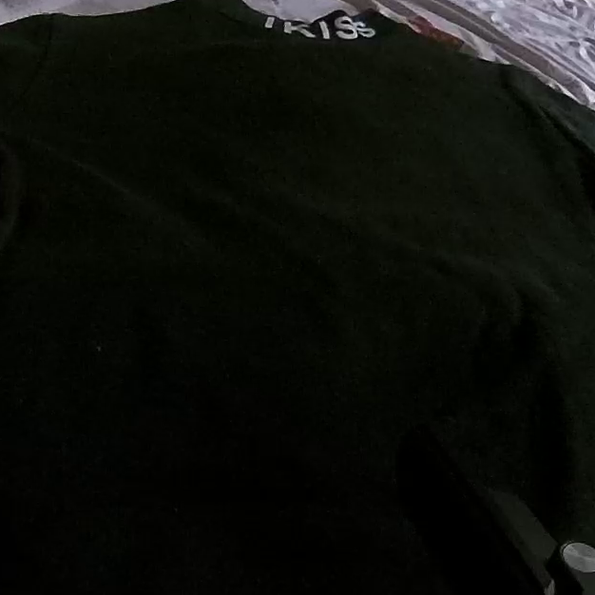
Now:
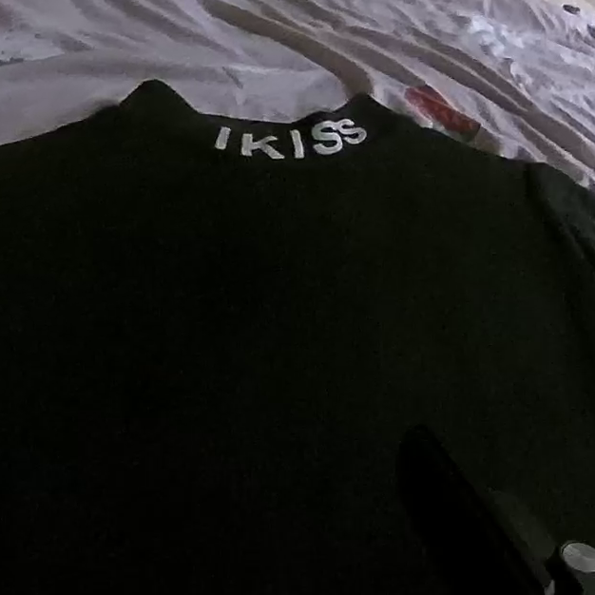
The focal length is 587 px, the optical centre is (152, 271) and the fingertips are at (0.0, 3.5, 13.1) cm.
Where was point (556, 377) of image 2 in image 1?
[535, 184]
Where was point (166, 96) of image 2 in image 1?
out of view
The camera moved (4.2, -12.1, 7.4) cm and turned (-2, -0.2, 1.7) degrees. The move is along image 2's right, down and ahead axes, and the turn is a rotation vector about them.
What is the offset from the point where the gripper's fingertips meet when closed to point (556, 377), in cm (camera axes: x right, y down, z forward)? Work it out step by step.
In image 1: (535, 184)
Lens distortion: too large to triangulate
Depth ≈ 21.8 cm
Right of the camera ≈ 18.4 cm
Down from the camera ≈ 4.9 cm
Offset = (right, down, depth) - fingertips = (18.4, 4.9, 21.8) - (0.0, 3.5, 13.1) = (18.4, 1.4, 8.7) cm
Between the fingers? no
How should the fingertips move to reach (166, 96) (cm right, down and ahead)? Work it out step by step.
In image 1: out of view, so can't triangulate
Depth ≈ 31.0 cm
Right of the camera ≈ 0.8 cm
Down from the camera ≈ -9.5 cm
Offset = (right, down, depth) - fingertips = (0.8, -9.5, 31.0) - (0.0, 3.5, 13.1) = (0.8, -13.0, 17.9) cm
Between the fingers? no
